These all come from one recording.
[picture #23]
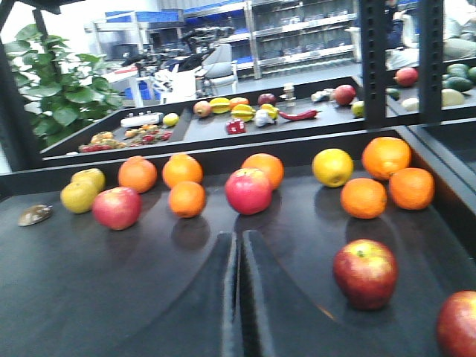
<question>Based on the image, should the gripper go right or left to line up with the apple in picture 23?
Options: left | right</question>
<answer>right</answer>
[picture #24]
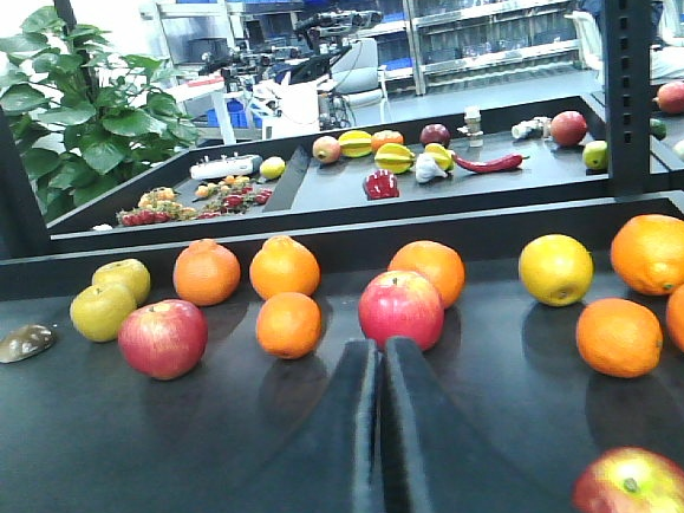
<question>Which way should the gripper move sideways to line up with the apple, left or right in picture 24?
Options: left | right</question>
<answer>right</answer>
